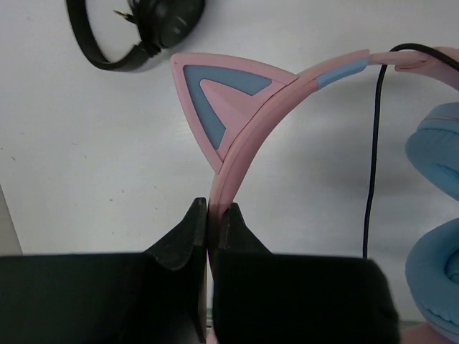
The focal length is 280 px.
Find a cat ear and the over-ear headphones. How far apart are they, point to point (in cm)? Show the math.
Cat ear: pixel (222, 89), depth ~ 11.8 cm
Over-ear headphones: pixel (234, 98), depth ~ 11.8 cm
Gap in the image plane ~ 0.7 cm
Depth gap = 11.8 - 11.8 = 0.0 cm
Distance = sqrt(gap in the image plane**2 + depth gap**2) = sqrt(0.7**2 + 0.0**2) = 0.7 cm
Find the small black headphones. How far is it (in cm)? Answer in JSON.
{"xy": [165, 21], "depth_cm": 25.0}
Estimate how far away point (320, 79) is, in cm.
11.3
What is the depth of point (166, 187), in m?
0.356
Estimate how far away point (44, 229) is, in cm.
44.0
